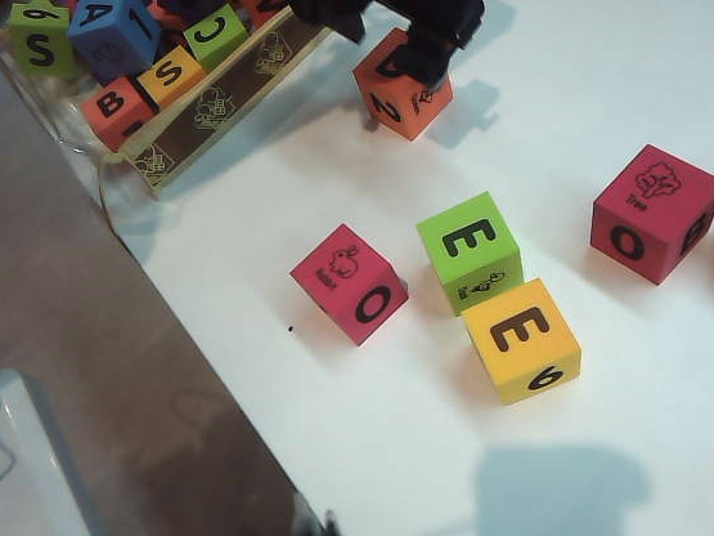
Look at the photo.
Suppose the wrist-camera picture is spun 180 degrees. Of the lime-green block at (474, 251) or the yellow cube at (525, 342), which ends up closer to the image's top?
the yellow cube
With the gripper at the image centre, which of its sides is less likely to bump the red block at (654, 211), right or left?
left
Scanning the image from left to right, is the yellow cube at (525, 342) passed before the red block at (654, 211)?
yes
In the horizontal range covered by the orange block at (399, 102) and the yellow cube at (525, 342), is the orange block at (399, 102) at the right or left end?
left
